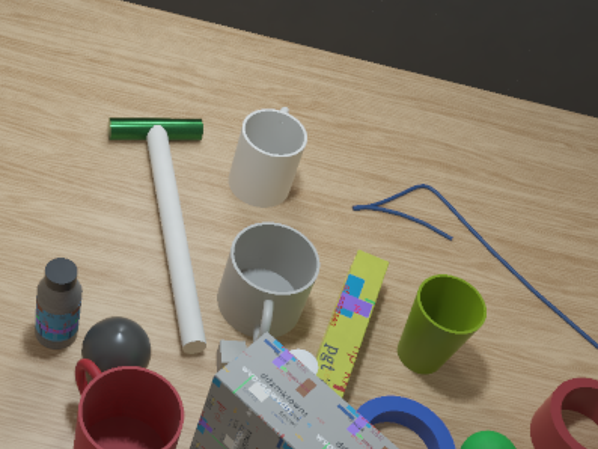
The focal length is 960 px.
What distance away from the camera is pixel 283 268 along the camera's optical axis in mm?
1042

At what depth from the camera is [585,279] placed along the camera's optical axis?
116.6cm

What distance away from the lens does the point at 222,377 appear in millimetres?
608

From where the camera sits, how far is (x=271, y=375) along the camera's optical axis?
24.34 inches

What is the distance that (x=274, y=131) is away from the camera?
3.676 ft

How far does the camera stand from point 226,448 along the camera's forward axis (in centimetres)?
64.7

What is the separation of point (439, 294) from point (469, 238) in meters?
0.18

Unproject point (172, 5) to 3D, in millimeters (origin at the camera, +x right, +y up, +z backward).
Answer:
(-170, 294, -1292)

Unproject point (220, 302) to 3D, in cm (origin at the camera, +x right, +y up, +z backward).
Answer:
(-8.2, -8.1, -100.2)

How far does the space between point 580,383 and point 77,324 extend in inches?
20.17

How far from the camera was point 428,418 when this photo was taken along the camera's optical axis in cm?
95.8

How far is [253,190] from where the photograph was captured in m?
1.09
